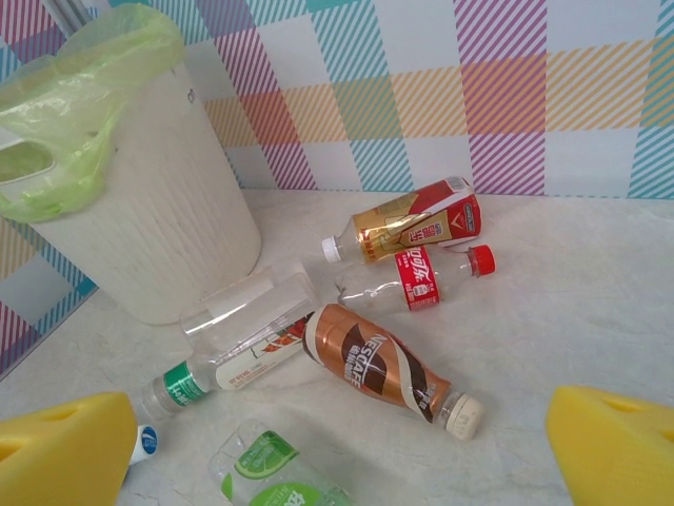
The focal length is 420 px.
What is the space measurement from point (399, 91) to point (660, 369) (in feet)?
1.299

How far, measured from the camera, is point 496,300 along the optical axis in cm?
41.6

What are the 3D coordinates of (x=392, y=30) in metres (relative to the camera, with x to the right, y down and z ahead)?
(0.069, -0.258, 0.472)

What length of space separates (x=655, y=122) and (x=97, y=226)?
22.79 inches

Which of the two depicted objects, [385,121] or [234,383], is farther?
[385,121]

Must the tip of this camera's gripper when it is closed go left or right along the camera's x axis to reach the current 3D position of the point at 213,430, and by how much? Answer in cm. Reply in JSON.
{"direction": "left", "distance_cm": 11.9}

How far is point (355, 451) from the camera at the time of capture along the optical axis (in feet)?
1.138

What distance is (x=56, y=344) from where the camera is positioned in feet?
1.952

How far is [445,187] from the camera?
1.544ft

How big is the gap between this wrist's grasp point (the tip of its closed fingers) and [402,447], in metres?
0.279

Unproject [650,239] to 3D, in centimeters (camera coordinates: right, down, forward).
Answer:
(31.9, -1.5, 41.1)

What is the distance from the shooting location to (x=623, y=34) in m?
0.379

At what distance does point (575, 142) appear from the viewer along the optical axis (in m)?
0.462

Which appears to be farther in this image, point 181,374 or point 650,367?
point 181,374

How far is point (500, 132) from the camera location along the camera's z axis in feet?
1.625

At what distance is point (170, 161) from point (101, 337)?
0.974 ft

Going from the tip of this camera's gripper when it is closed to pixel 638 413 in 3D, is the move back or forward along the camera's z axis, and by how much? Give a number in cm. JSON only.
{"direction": "back", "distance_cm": 1.9}

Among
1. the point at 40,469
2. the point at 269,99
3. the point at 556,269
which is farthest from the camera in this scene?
the point at 269,99

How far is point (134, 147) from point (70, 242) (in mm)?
140

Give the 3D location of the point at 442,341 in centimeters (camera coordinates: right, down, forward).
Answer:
(10.7, 8.4, 40.0)

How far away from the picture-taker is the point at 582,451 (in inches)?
3.16

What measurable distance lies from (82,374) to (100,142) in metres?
0.319

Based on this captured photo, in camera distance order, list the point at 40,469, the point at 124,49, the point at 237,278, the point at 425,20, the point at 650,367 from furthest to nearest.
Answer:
the point at 237,278
the point at 425,20
the point at 124,49
the point at 650,367
the point at 40,469

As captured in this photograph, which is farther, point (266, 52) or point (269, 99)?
point (269, 99)

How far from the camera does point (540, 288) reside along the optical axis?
41.0cm

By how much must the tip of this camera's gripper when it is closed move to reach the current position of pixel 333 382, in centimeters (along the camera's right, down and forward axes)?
(0.0, 9.0, 31.2)

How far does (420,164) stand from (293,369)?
0.330 m
